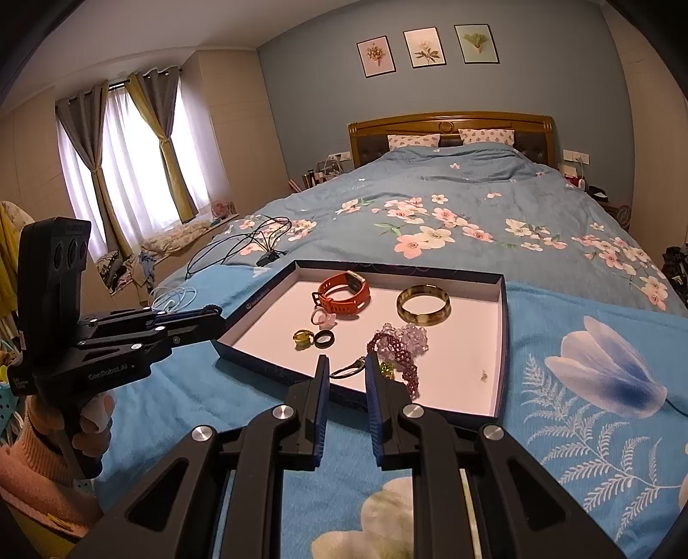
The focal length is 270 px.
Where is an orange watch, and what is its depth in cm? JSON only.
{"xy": [357, 284], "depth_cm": 33.7}
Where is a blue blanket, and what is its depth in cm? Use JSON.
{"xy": [352, 509], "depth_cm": 13.5}
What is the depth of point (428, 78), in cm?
153.8
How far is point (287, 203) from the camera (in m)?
1.287
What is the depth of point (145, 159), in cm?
169.7
